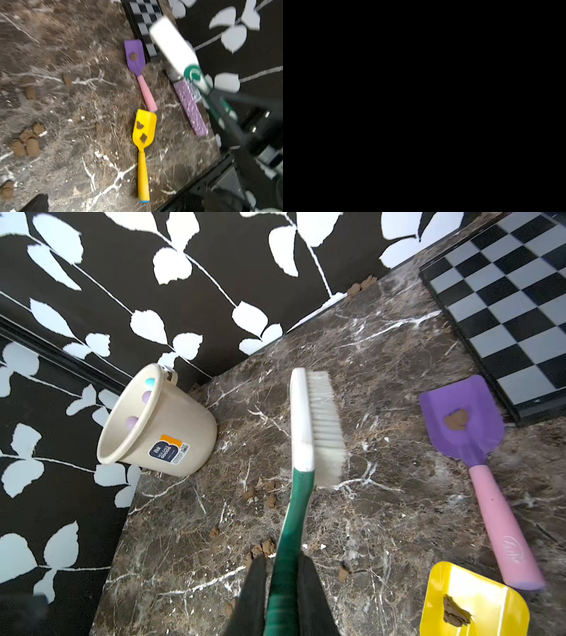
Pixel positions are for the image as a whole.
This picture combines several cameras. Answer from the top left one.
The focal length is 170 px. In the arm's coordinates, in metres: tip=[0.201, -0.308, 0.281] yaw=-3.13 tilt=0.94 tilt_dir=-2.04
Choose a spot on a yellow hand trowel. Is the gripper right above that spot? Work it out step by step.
Yellow hand trowel: at (144, 129)
Going straight down, the gripper lands at: (46, 177)
Gap right in the picture ≈ 0.216 m
Gap up in the picture ≈ 0.103 m
Picture right, in the arm's axes = (cos(yaw), sin(yaw)) = (cos(-3.13), sin(-3.13)) = (-1.000, -0.012)
Picture up, in the arm's axes = (-sin(yaw), cos(yaw)) = (0.012, -1.000)
Move = gap right × picture right + gap up × picture up = 0.216 × (-1.000, -0.012) + 0.103 × (0.012, -1.000) = (-0.215, -0.106) m
Target = tip + move = (0.201, -0.308) + (-0.215, -0.106) = (-0.014, -0.414) m
Distance to move = √((-0.215)² + (-0.106)²) = 0.240 m
Lined up (within 0.02 m)? 0.240 ≥ 0.02, so no
